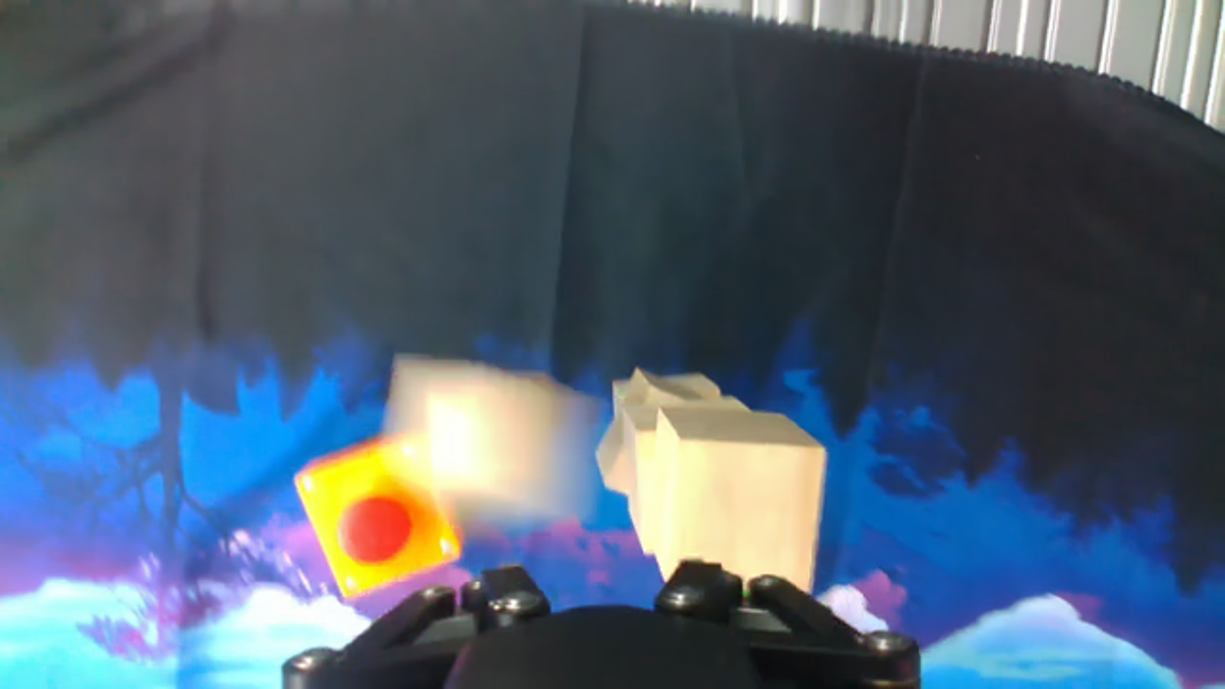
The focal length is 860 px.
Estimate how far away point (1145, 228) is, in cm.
58.5
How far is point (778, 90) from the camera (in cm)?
55.5
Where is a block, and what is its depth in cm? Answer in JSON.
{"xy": [737, 458], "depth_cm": 33.0}
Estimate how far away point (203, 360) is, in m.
0.54
